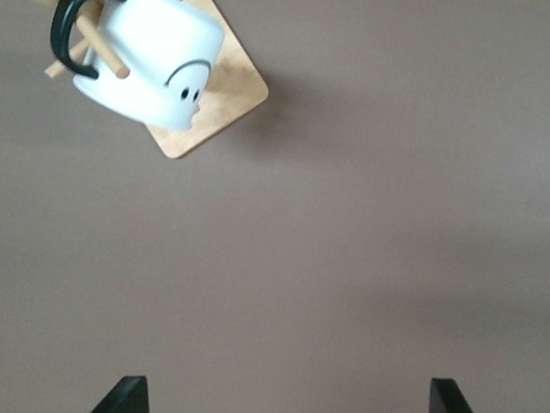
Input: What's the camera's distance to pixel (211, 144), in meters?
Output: approx. 0.64 meters
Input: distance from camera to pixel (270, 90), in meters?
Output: approx. 0.63 meters
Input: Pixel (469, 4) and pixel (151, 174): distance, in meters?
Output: approx. 0.47 meters
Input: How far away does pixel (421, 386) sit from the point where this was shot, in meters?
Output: approx. 0.63 meters
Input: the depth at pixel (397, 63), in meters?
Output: approx. 0.61 meters
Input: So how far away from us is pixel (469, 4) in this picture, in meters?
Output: approx. 0.59 meters
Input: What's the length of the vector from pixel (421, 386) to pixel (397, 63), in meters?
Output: approx. 0.43 meters
